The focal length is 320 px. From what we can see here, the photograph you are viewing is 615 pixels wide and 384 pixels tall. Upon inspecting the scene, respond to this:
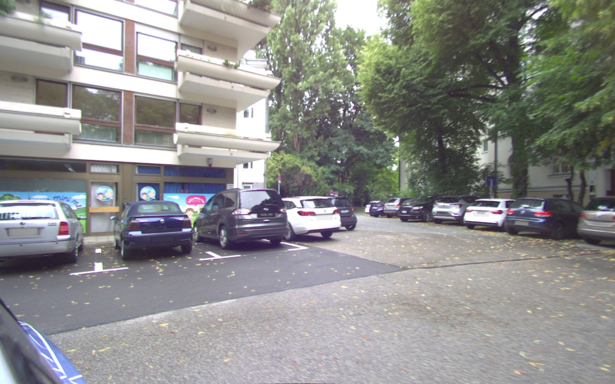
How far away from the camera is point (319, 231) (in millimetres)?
10194

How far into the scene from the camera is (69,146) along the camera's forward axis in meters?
10.7

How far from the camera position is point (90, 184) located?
11923mm

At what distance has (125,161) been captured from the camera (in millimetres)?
12440

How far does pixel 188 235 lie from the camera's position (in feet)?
25.9

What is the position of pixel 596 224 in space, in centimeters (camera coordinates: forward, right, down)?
(963, 885, 99)

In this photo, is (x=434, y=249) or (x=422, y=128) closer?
(x=434, y=249)

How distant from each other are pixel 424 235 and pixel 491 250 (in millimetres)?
3648

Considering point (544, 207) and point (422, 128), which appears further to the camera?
point (422, 128)

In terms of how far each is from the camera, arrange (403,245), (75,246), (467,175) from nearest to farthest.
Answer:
(75,246)
(403,245)
(467,175)

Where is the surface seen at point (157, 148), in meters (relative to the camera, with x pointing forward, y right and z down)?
(13.20, -5.98, -1.68)

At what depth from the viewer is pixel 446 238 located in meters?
10.9

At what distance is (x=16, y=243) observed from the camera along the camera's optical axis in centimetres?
622

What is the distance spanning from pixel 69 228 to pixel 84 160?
615 centimetres

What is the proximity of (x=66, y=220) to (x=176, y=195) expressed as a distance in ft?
22.1

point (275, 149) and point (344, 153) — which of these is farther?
point (344, 153)

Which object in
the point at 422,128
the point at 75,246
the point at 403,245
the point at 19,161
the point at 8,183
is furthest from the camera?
the point at 422,128

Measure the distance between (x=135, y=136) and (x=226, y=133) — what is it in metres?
3.58

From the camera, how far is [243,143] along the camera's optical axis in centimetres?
1326

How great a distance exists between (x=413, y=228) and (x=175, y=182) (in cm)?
1105

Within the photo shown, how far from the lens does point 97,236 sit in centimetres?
1196

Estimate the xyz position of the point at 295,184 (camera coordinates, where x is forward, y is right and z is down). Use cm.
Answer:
(3641, -88, -72)

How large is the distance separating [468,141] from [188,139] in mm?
23189
